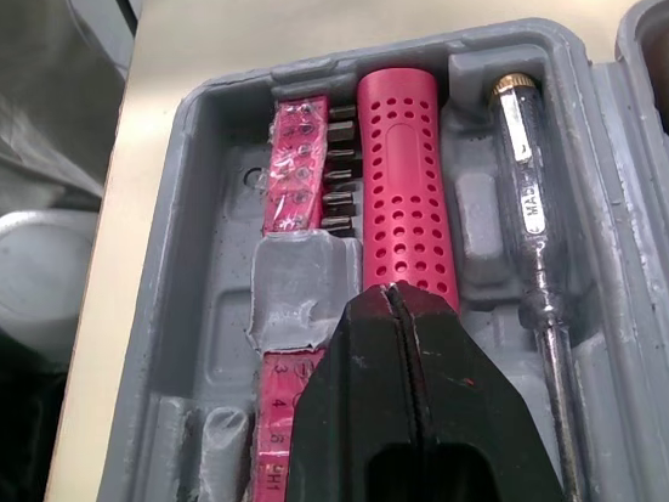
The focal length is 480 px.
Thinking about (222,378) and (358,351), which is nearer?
(358,351)

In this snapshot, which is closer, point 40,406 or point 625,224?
point 625,224

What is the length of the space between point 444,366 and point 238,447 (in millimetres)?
63

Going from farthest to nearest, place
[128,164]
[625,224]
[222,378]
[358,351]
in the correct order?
[128,164] > [222,378] > [625,224] > [358,351]

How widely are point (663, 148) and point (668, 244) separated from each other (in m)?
0.023

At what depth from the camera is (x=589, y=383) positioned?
3.53 inches

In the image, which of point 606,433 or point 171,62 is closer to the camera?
point 606,433

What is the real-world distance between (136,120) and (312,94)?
7.9 cm

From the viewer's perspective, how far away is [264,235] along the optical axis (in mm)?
128

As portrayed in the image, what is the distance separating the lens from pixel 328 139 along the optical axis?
138 millimetres

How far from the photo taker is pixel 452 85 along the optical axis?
0.130m

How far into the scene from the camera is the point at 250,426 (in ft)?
0.362

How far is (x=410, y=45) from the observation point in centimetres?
13.3

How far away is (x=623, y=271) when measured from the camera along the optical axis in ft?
0.310

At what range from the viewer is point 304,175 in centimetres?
13.2

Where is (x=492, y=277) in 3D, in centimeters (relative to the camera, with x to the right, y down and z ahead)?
(3.8, 0.6, 11.2)

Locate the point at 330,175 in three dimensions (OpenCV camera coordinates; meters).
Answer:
(-0.001, -0.021, 0.133)

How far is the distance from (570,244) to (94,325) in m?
0.137

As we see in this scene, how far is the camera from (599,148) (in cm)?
10.8

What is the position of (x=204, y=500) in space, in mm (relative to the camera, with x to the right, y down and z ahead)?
(-29, 55, 104)

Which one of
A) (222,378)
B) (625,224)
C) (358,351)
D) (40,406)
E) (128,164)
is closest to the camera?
(358,351)
